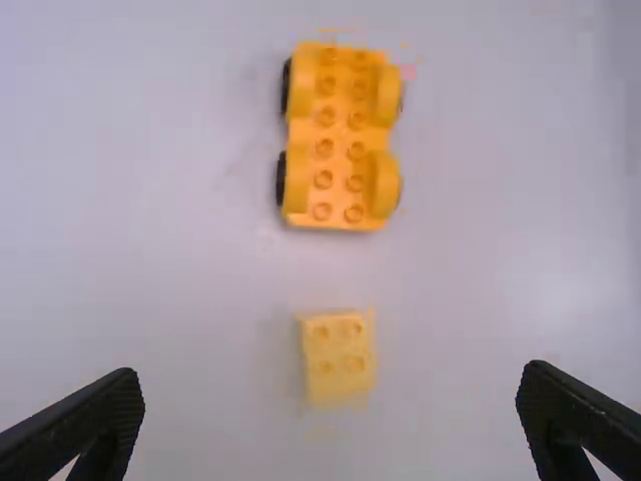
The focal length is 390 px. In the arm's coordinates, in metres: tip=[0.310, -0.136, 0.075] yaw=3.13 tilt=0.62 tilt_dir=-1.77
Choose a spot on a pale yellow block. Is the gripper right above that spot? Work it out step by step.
Pale yellow block: at (338, 357)
Spot straight below the gripper: (305, 346)
Offset right in the picture ≈ 0.015 m
Offset up in the picture ≈ -0.006 m
Picture right, in the arm's axes = (cos(yaw), sin(yaw)) = (cos(3.13), sin(3.13)) = (-1.000, 0.012)
Picture up, in the arm's axes = (-sin(yaw), cos(yaw)) = (-0.012, -1.000)
Move = offset right × picture right + offset up × picture up = 0.015 × (-1.000, 0.012) + (-0.006) × (-0.012, -1.000) = (-0.015, 0.006) m
Goal = tip + move = (0.310, -0.136) + (-0.015, 0.006) = (0.295, -0.130) m
Length of the move = √((-0.015)² + 0.006²) = 0.016 m
Lined up (within 0.02 m)? 0.016 < 0.02, so yes
